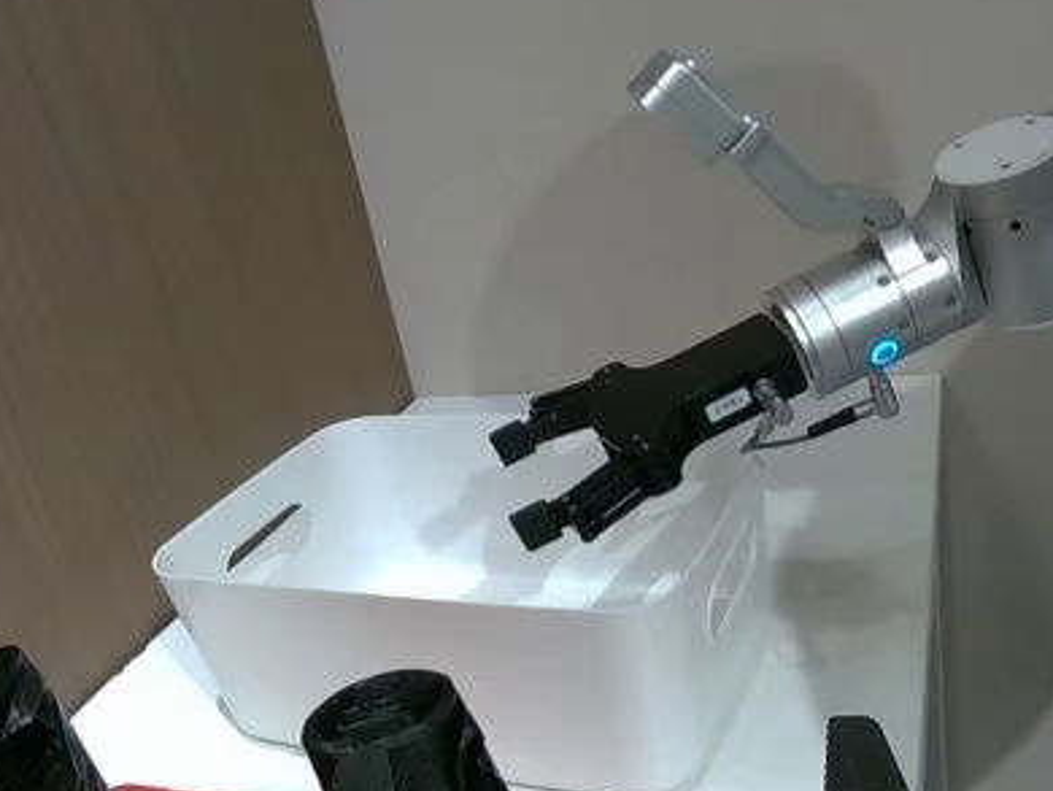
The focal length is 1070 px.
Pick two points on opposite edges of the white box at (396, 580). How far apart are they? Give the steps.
Actual size ≈ 32.9 cm
Edge pixels: (165, 545), (763, 637)
Size in the image = √((763 - 165)² + (637 - 545)²) = 605 px
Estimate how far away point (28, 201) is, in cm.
62.9
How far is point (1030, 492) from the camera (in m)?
0.923
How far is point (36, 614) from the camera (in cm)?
62.9
